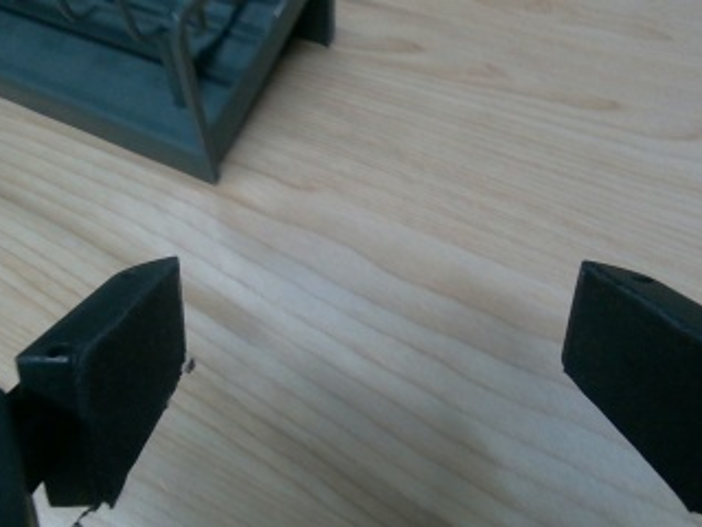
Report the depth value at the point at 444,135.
Depth: 18.4cm.

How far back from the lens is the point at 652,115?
About 19.2cm.

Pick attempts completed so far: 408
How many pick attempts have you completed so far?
I have completed 408 pick attempts so far.

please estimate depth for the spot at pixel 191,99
That's 14.2cm.

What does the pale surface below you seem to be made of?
It seems to be made of wood, or something with a wood-grain finish.

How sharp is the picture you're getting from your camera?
The picture is a bit soft and grainy, without much fine detail.

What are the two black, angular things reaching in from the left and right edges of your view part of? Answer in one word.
Gripper

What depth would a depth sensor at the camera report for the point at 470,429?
Estimated at 12.6cm.

